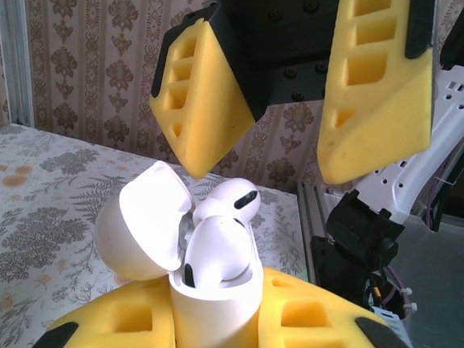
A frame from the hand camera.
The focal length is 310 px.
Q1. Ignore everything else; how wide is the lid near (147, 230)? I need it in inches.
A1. Something like 1.0 in.

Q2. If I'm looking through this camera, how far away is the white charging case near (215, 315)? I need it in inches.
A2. 2.4 in.

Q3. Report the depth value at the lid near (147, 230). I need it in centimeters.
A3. Approximately 6.6 cm.

